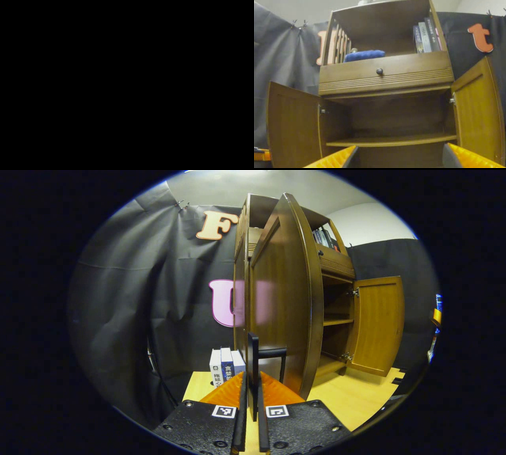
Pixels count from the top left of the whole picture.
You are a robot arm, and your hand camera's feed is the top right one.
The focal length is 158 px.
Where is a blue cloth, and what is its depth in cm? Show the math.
Location: (364, 55)
Edge pixels: (344, 58), (385, 52)
Span in pixels = √((385 − 344)² + (58 − 52)²) = 41 px
True span ≈ 18.5 cm
Depth = focal length × true span / span in pixels = 158 × 18.5 / 41 = 71.3 cm
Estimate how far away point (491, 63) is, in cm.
32.5
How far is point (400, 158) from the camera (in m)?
0.82
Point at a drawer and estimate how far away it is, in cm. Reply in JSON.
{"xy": [384, 73], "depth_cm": 61.5}
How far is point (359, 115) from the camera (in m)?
0.91
